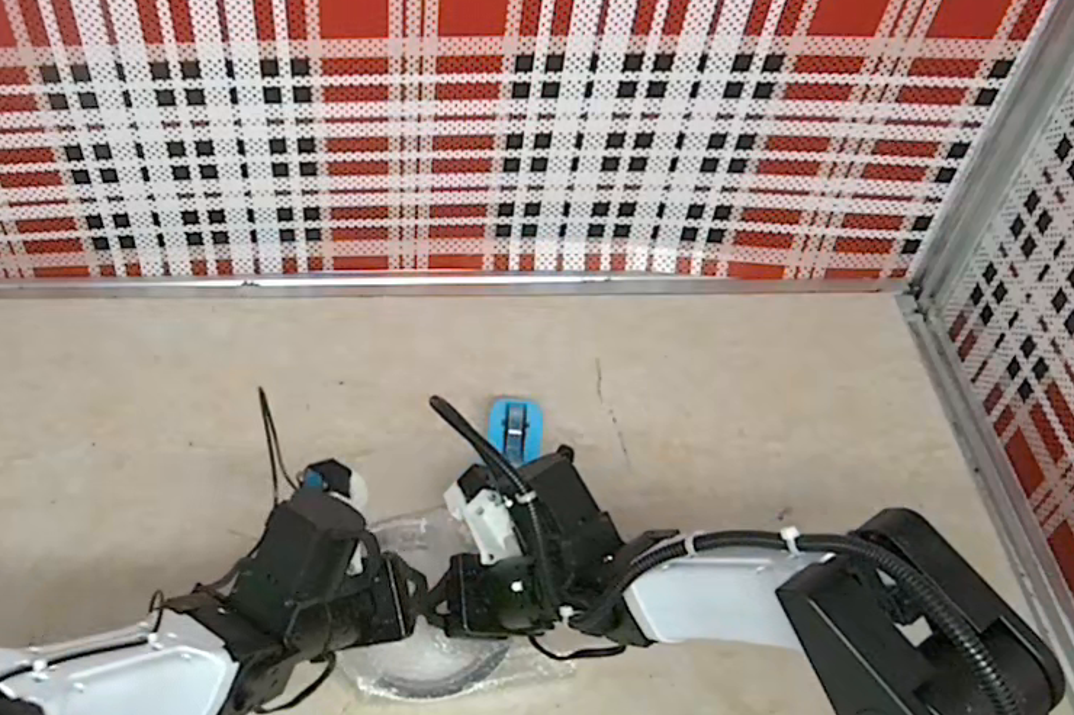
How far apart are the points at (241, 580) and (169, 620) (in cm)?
7.8
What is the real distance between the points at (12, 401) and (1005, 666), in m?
0.946
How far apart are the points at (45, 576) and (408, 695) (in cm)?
35.5
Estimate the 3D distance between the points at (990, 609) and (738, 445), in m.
0.569
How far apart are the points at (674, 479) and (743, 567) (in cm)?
46.4
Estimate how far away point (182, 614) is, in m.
0.664
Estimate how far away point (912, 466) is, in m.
1.072
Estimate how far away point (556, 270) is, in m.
1.289
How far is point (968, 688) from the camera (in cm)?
51.7
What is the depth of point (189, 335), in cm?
117.9
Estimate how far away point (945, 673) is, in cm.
52.4
